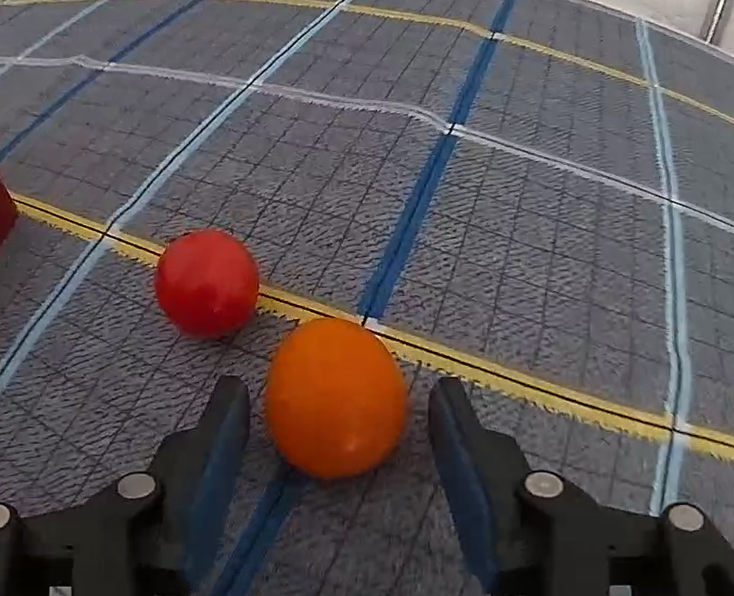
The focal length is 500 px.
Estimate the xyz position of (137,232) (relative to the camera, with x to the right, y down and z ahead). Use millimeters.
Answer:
(-85, -23, 171)

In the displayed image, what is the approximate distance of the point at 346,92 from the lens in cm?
22.4

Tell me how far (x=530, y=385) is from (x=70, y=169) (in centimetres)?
20.6

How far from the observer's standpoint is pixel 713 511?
0.115 metres

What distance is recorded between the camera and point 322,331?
117 millimetres

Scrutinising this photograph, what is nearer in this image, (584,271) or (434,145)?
(584,271)

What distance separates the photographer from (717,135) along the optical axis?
0.223 m

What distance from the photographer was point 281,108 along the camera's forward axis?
21.6 cm

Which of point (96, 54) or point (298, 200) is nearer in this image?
point (298, 200)

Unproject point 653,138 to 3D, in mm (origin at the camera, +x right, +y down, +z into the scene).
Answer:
(147, -78, 215)

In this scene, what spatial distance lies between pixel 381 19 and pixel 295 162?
148 mm

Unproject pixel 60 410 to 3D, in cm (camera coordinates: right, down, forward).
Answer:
(-9.3, 3.6, 13.0)

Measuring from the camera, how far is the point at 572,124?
21.5 centimetres

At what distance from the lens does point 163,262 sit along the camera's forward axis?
0.135 metres

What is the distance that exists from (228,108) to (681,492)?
0.237m

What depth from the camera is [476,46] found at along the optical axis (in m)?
0.257

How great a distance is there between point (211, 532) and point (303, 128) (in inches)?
6.79

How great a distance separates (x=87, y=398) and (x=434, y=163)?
154 millimetres

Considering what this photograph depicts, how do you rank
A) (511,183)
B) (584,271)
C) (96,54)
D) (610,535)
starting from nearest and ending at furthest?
(610,535), (584,271), (511,183), (96,54)

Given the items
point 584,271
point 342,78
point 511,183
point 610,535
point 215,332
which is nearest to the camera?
point 610,535

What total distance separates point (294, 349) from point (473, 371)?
56 mm

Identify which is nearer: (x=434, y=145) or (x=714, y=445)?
(x=714, y=445)

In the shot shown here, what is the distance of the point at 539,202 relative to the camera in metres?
0.184
